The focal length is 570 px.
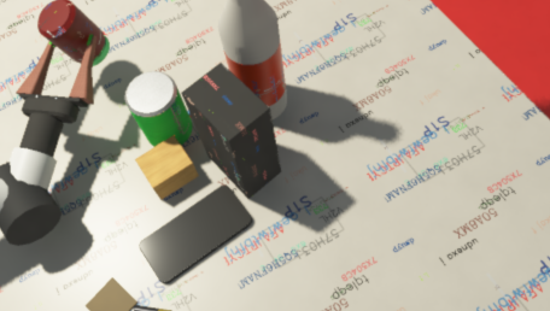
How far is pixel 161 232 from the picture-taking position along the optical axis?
79.6 centimetres

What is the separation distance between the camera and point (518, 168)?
2.640 feet

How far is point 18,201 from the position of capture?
0.73 metres

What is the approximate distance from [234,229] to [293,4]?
407 millimetres

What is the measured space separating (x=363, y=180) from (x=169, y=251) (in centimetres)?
28.8

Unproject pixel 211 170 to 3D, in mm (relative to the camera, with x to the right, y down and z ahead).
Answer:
(-94, 22, 841)

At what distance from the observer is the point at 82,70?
2.637 feet

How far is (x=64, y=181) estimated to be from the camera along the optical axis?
85.3 cm

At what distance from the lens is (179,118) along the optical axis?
31.83 inches

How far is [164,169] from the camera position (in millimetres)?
797

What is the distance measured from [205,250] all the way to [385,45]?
42.5 cm

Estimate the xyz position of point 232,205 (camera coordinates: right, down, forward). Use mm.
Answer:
(-61, 71, 805)

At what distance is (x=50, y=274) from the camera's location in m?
0.79

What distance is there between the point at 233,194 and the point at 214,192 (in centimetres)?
2.8

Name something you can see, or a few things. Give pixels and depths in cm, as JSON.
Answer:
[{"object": "jar", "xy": [71, 30], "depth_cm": 79.3}, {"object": "bottle", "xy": [251, 33], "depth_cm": 69.1}, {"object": "block", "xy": [167, 168], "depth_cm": 79.7}, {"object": "tile", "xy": [111, 304], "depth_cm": 76.0}]
